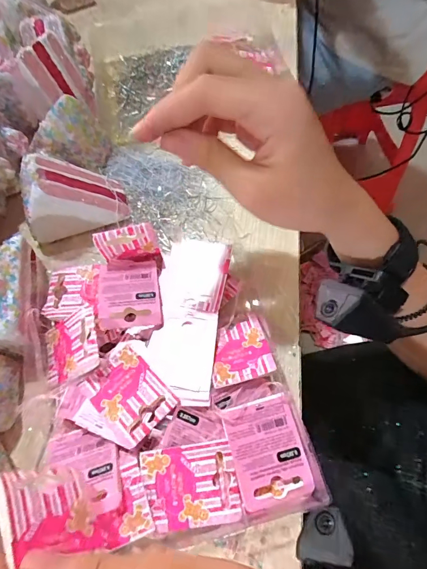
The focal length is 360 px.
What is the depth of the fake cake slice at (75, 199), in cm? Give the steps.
Endpoints: (23, 200), (127, 200)
Actual span ≈ 9.2 cm
Apparent span = 127 − 23 = 104 px
Depth = focal length × actual span ÷ apparent span = 360 × 9.2 ÷ 104 = 31.8 cm
